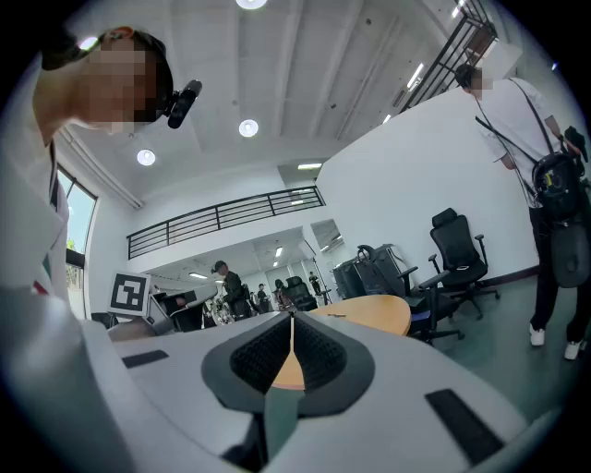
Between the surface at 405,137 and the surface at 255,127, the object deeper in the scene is the surface at 255,127.
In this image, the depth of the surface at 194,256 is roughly 3.04 m.
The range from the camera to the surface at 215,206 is 3.58 m.
